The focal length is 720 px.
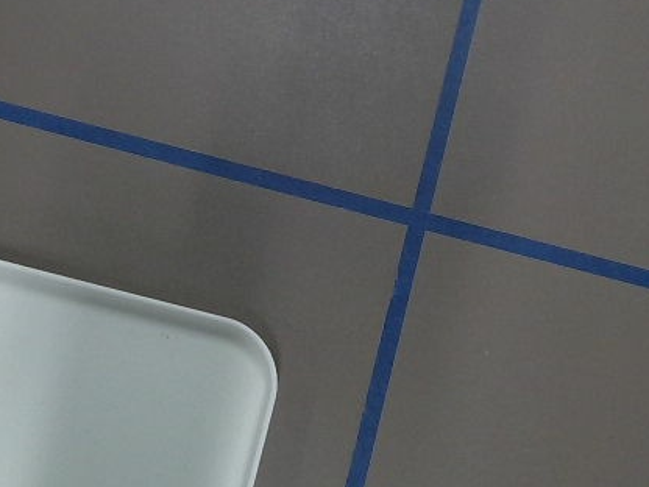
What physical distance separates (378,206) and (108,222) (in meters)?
0.150

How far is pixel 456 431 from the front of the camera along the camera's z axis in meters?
0.397

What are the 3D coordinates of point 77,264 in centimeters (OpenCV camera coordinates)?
(-13.5, 1.2, 38.9)

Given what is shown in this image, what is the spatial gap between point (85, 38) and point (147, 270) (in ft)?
0.453

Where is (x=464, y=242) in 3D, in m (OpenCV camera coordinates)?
(0.078, -0.001, 0.408)

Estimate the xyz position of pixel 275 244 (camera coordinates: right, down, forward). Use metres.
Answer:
(-0.027, 0.000, 0.400)

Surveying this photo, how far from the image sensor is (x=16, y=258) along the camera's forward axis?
1.269 ft

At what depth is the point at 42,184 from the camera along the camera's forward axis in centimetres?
39.2

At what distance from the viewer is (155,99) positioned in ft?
1.319

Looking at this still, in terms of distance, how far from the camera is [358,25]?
41.5 cm

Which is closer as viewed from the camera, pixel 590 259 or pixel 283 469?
pixel 283 469

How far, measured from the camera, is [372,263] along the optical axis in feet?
1.321

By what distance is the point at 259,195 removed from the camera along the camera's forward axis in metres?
0.402

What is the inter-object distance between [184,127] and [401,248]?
5.51 inches

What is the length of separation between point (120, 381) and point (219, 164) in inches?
5.10

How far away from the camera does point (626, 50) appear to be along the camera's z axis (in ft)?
1.399

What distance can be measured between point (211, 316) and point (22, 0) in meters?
0.210

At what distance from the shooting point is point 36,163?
0.393m

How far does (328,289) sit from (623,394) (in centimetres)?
17.2
